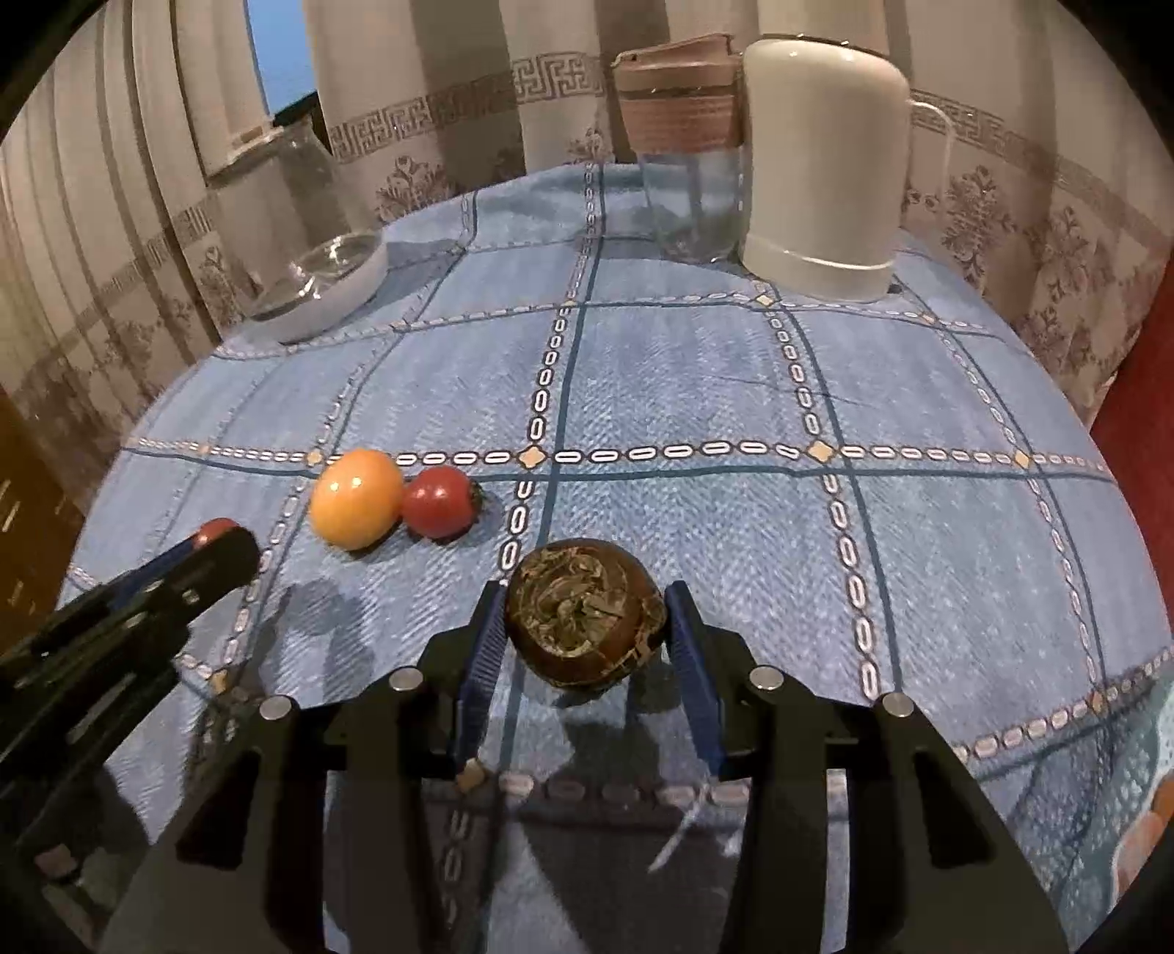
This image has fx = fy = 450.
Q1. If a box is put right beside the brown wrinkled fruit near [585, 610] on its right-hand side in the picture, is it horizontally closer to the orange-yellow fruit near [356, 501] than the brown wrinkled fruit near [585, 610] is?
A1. no

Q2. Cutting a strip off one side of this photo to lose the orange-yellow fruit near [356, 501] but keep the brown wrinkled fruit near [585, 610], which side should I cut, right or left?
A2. left

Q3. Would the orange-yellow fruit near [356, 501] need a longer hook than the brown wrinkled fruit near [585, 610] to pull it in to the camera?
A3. yes

